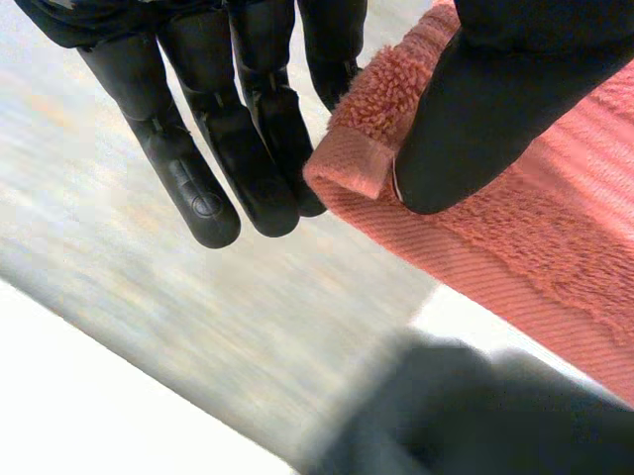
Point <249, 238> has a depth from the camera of 54.8 cm.
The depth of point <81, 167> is 51.1 cm.
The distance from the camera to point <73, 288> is 52.8 cm.
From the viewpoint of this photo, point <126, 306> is 54.0 cm away.
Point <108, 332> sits 54.1 cm from the camera.
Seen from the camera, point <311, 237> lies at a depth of 55.9 cm.
